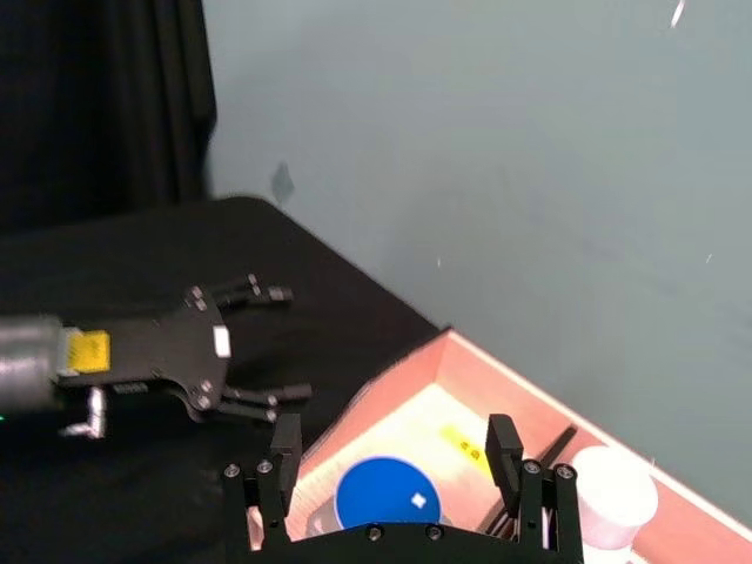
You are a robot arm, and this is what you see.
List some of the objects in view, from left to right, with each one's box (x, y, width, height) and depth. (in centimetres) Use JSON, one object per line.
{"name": "yellow marker", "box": [67, 331, 43, 43], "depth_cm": 27.5}
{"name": "pink cardboard box", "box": [286, 331, 466, 233], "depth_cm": 35.4}
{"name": "blue lid container", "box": [335, 457, 106, 72], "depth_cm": 22.5}
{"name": "yellow marker", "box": [441, 425, 51, 53], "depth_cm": 32.7}

